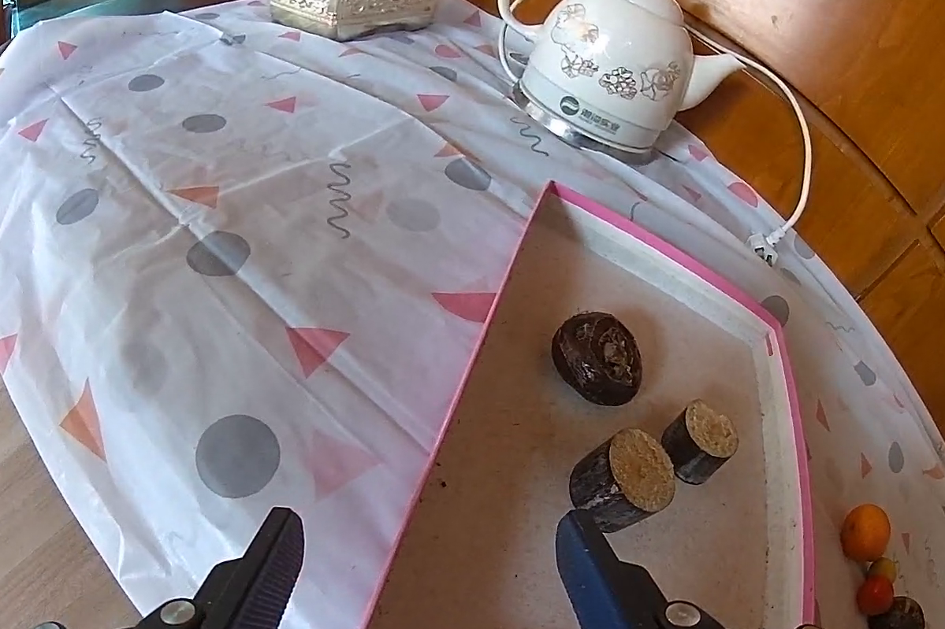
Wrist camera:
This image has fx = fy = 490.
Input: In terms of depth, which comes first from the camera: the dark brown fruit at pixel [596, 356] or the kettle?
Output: dark brown fruit
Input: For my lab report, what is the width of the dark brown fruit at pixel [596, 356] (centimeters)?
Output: 4.4
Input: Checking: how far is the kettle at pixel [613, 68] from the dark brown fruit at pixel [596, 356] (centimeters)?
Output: 28.3
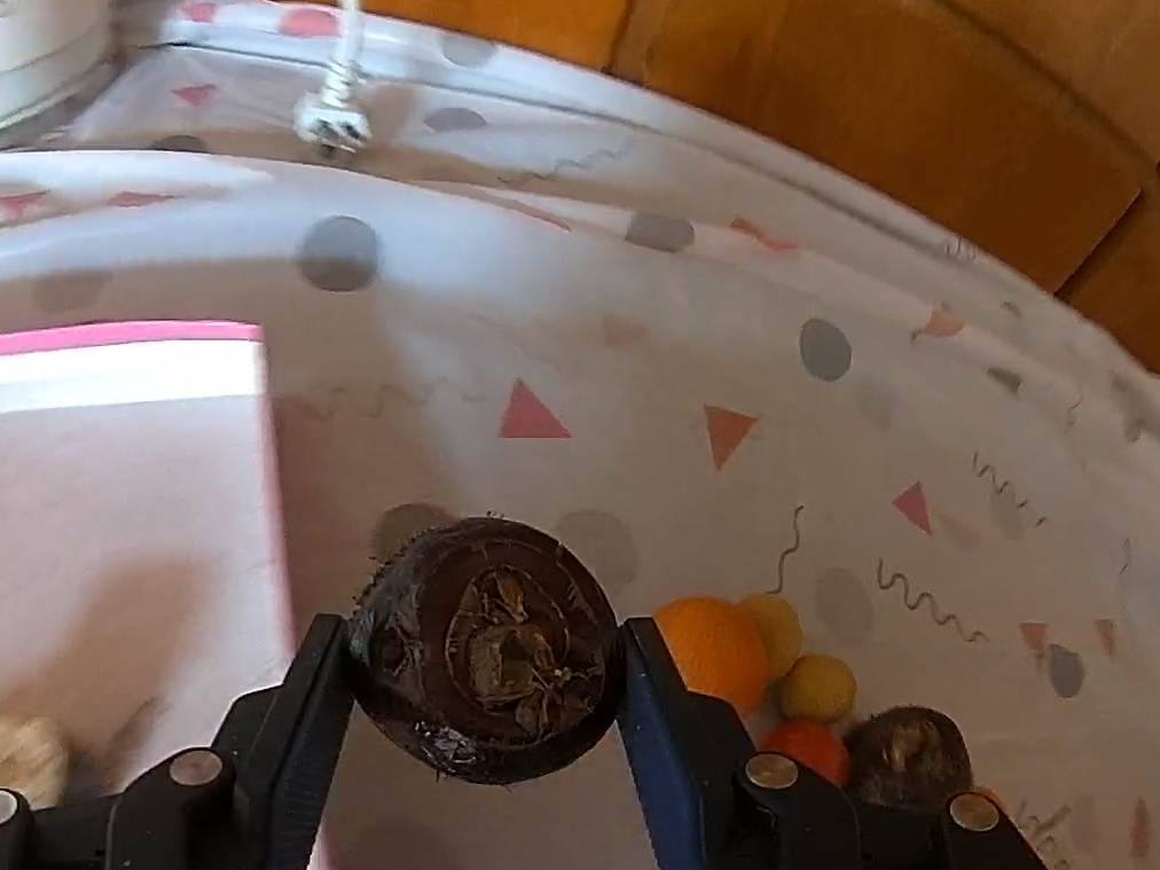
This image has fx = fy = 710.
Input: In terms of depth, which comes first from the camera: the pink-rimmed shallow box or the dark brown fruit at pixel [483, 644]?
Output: dark brown fruit
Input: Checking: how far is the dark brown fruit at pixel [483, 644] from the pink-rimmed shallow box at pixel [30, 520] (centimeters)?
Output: 14.9
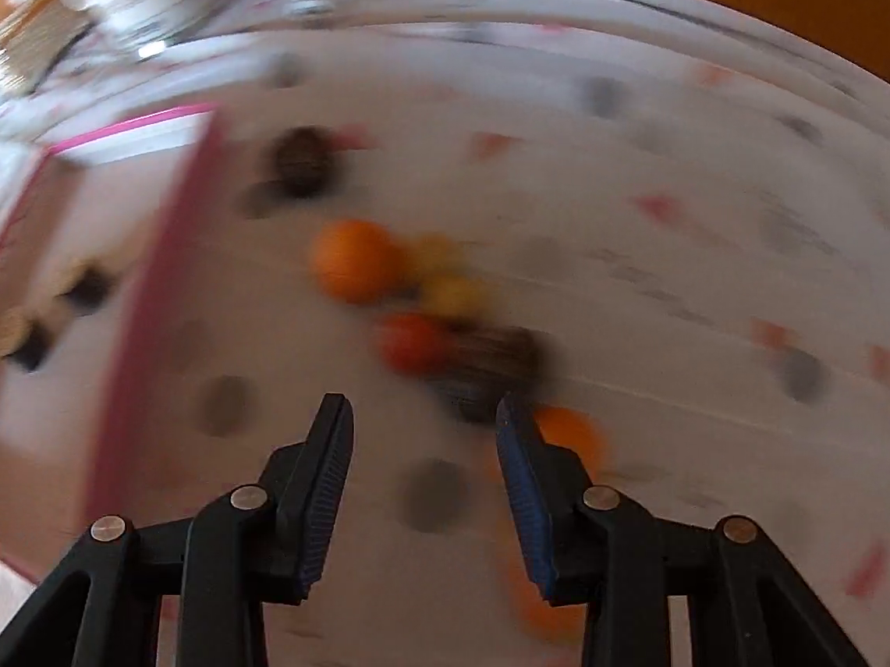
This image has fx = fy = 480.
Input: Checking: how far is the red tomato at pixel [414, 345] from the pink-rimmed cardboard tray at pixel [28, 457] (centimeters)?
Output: 23.7
